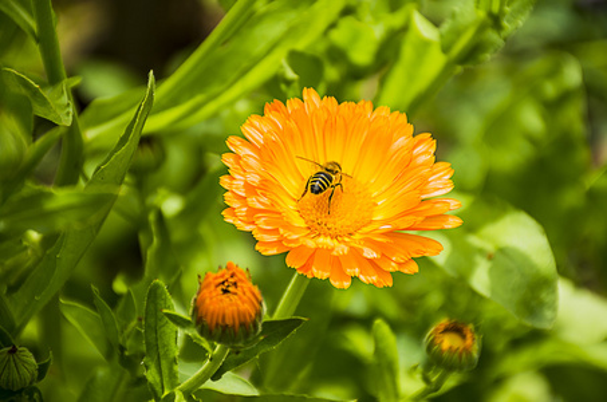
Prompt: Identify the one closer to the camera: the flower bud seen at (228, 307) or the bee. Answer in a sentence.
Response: The flower bud is nearer.

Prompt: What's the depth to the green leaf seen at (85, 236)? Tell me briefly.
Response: Close to 299 mm.

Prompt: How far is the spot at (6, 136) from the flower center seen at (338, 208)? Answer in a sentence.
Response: I'd say 91 mm.

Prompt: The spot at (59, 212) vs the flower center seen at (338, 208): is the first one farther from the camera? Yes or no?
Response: no

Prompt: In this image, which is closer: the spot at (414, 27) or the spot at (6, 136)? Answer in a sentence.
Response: The spot at (6, 136) sits closer.

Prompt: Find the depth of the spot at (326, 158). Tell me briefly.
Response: 331 mm from the camera.

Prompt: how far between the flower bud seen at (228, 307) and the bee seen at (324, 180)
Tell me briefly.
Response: About 66 mm apart.

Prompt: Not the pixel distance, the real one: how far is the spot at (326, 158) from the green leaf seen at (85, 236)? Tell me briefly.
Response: Best guess: 71 mm.

